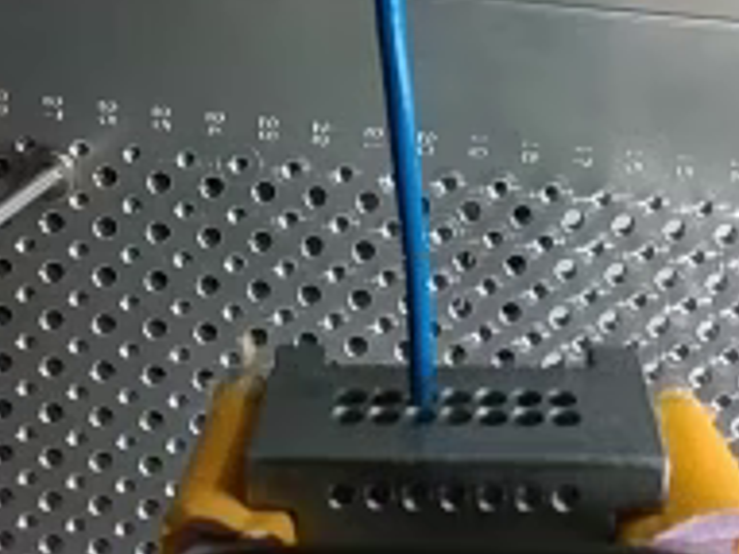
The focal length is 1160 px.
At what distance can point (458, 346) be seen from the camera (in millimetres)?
467

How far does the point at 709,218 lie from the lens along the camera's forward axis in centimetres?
44.3

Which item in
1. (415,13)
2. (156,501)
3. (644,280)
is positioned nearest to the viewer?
(415,13)

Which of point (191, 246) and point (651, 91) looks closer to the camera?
point (651, 91)

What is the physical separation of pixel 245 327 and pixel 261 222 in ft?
0.14

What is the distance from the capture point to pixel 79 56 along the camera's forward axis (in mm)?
437

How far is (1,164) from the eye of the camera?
45.7 centimetres

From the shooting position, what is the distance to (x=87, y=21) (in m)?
0.43

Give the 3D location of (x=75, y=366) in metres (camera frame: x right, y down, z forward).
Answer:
(-0.117, 0.036, 0.476)

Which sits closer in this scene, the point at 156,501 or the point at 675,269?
the point at 675,269

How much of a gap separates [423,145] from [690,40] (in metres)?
0.11

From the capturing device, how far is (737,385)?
0.46 m

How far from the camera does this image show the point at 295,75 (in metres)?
0.43

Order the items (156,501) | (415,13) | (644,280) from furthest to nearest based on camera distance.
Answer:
(156,501)
(644,280)
(415,13)

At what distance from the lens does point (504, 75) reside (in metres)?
0.43

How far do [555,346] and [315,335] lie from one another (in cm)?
9.6

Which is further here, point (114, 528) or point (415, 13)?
point (114, 528)

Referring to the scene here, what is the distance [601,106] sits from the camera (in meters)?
0.43

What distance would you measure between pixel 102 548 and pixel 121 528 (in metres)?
0.01

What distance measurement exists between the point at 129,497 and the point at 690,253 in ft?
0.82

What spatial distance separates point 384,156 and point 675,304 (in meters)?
0.13

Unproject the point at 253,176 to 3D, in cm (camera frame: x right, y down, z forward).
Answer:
(-4.4, -3.9, 44.8)

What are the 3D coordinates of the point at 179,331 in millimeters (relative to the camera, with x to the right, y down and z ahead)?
(-75, 21, 469)
